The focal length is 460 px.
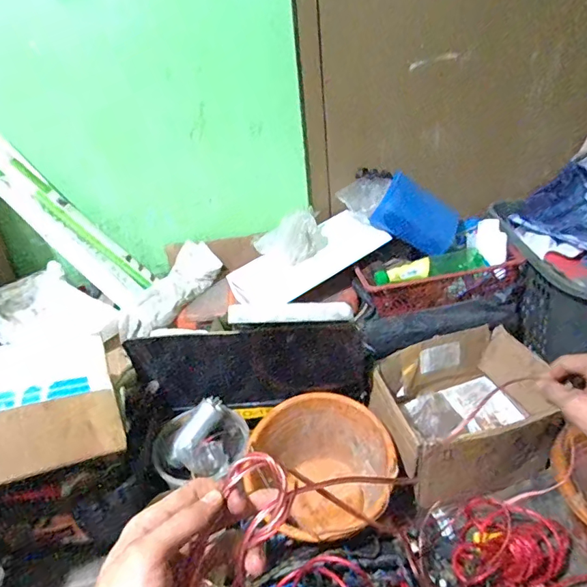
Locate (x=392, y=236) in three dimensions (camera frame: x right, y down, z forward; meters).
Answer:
(0.214, -0.123, 0.990)

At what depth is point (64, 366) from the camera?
0.691 meters

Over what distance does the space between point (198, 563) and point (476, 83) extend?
3.505 feet

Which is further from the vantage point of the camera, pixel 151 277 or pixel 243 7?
pixel 151 277

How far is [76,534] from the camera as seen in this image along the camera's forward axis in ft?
2.542

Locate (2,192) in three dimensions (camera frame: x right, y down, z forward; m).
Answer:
(-0.560, -0.195, 0.883)

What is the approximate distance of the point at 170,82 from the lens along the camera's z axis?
90.3 centimetres

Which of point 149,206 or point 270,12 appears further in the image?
point 149,206

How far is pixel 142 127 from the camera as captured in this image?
944 mm

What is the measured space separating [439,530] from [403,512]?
73mm

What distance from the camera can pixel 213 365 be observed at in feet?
2.899

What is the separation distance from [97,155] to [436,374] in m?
0.854

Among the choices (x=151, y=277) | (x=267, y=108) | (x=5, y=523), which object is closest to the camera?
(x=5, y=523)

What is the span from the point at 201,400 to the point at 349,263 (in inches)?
16.27

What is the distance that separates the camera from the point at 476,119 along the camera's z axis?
106.2 cm

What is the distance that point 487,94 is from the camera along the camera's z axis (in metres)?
1.012

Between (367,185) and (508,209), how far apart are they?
336 mm

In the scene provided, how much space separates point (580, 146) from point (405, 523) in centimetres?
89.2

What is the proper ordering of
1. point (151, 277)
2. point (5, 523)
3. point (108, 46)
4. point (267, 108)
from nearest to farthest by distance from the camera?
point (5, 523)
point (108, 46)
point (267, 108)
point (151, 277)

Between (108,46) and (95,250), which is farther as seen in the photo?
(95,250)

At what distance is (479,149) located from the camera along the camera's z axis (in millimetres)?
1103

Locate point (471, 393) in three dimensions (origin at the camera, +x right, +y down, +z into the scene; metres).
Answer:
(0.370, 0.208, 0.956)

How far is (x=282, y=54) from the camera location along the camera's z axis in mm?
909
